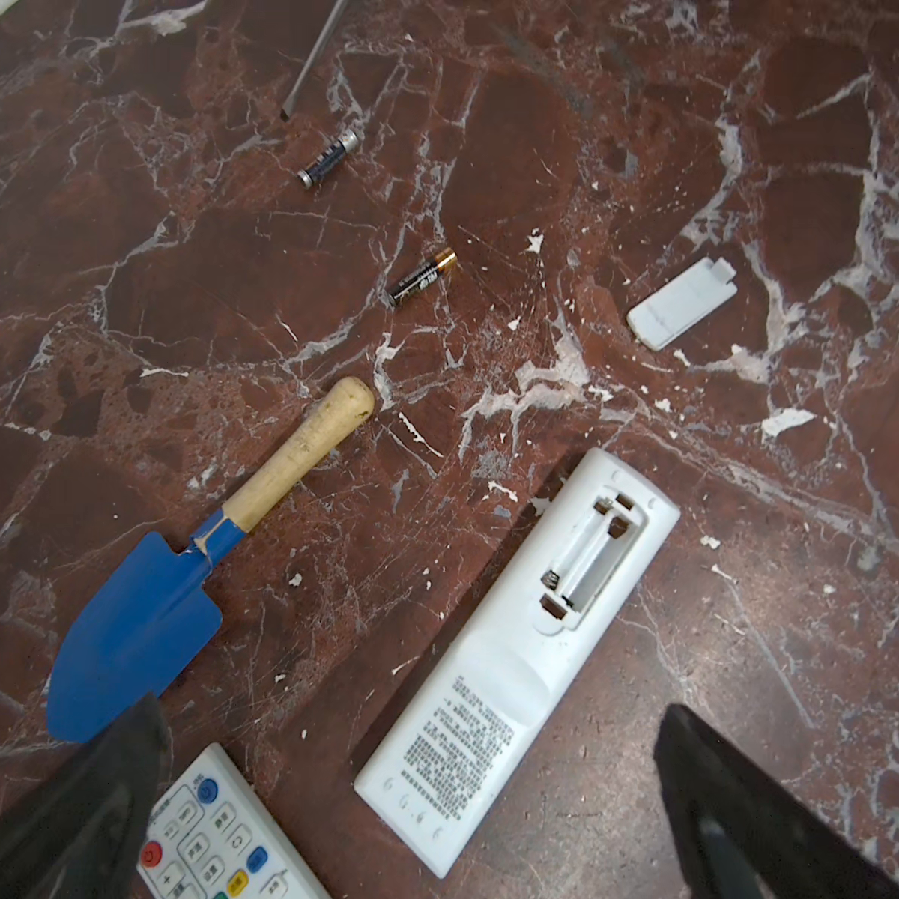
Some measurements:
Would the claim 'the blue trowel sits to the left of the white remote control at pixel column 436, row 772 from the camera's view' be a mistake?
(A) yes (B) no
B
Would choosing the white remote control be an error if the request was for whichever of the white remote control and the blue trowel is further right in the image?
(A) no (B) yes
A
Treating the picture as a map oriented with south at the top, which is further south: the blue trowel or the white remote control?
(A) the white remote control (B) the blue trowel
B
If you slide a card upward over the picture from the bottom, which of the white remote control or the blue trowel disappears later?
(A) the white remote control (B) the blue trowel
B
